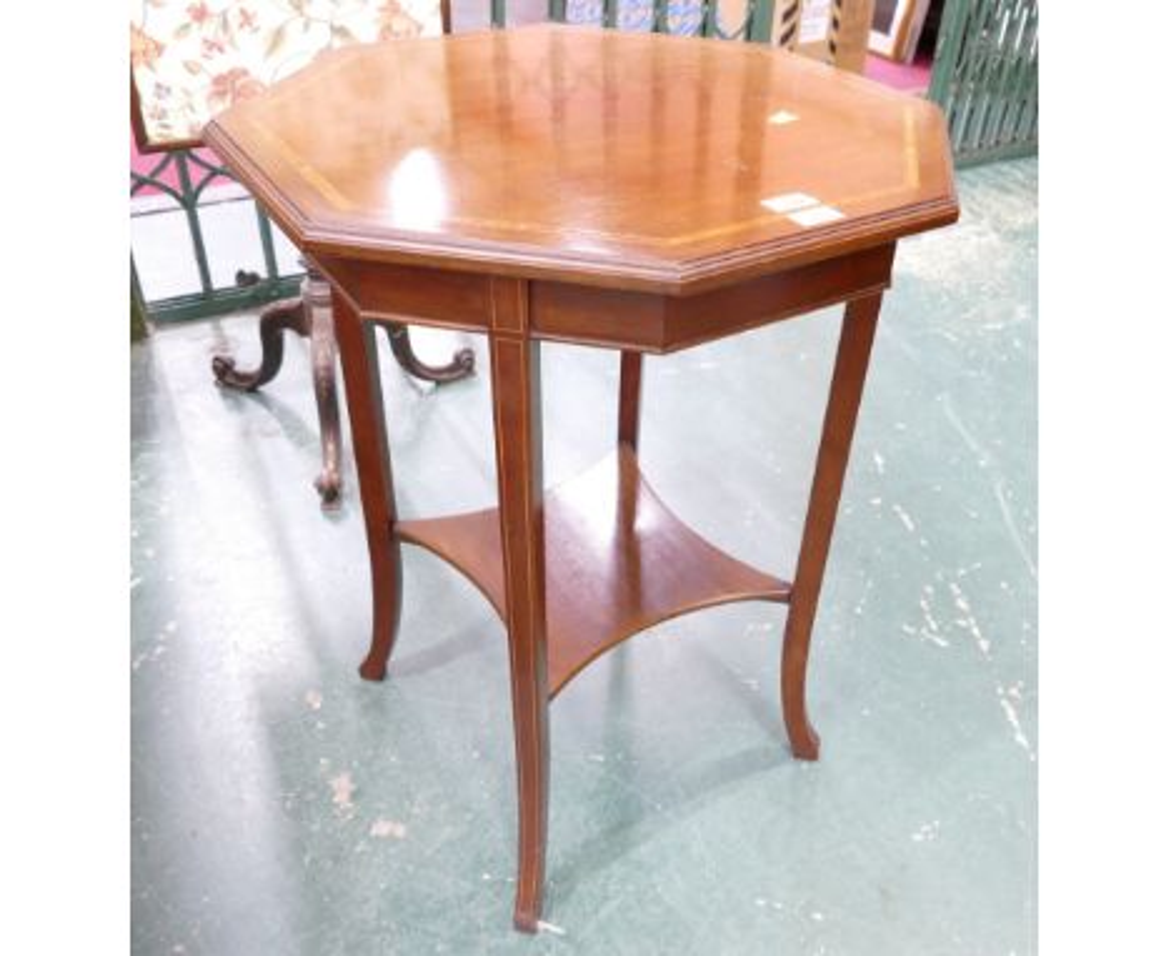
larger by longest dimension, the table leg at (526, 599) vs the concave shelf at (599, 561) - The table leg.
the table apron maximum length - 43 cm.
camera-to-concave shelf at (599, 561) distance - 158 cm.
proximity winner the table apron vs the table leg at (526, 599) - The table apron.
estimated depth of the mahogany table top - 119 cm.
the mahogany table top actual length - 63 cm.
